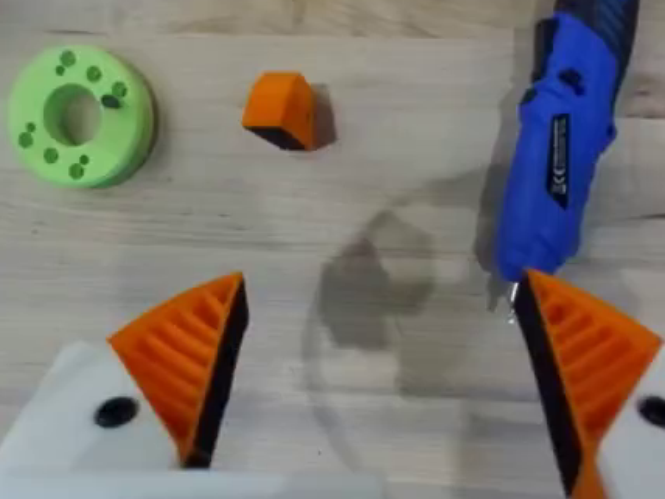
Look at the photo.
(1) Does the green disc measure less than 0.12 m from side to side? Answer yes or no.
Solution: Yes.
(2) What's the z-distance of the green disc from the camera, in metres? Number only.
Solution: 0.349
(3) Between the green disc @ column 72, row 72 and the blue screwdriver @ column 586, row 36, how far is it, in metres? Number only.
Solution: 0.303
